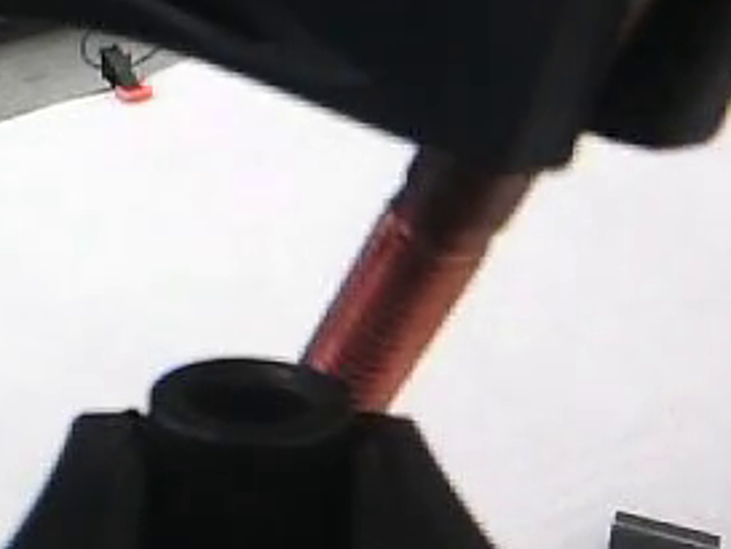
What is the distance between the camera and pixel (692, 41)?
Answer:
13.2 cm.
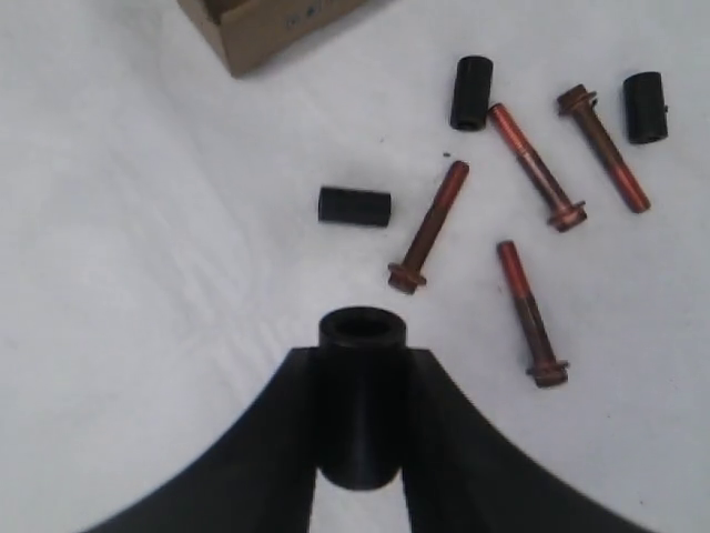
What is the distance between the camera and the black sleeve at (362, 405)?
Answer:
10.5 cm.
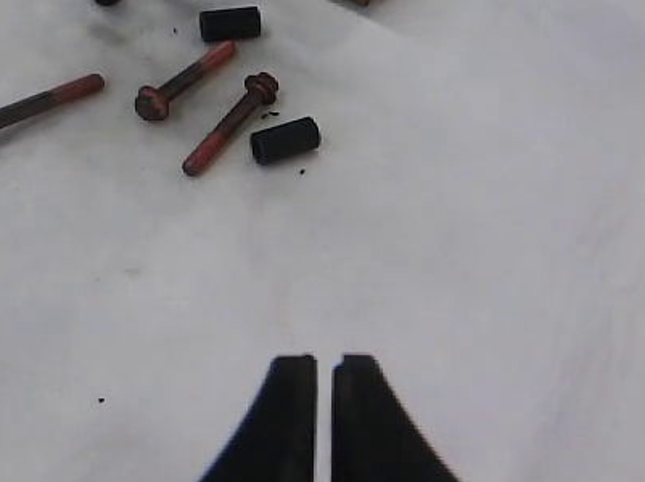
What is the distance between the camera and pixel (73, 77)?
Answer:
43.6 cm.
